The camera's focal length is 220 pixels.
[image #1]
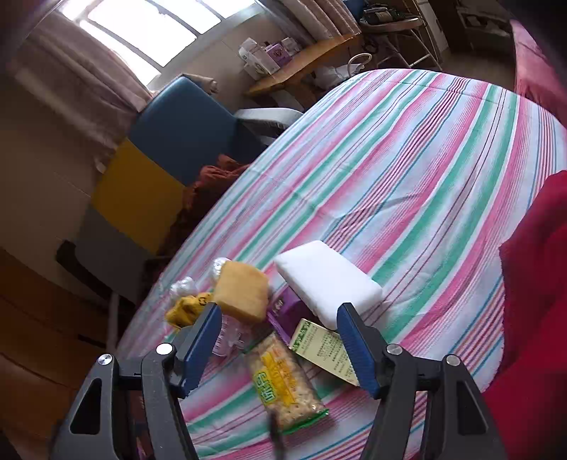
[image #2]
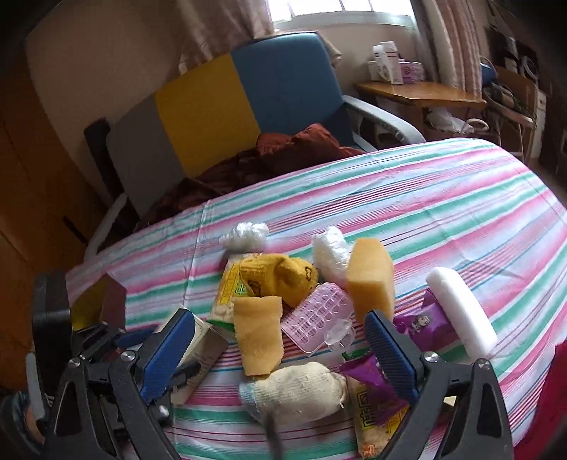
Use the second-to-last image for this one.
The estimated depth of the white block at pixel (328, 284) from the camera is 177 millimeters.
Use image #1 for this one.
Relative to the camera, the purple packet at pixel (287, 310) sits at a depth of 198 millimeters.
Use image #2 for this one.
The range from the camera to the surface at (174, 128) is 767 millimeters.
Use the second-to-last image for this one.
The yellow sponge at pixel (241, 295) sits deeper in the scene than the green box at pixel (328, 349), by 75 millimeters.
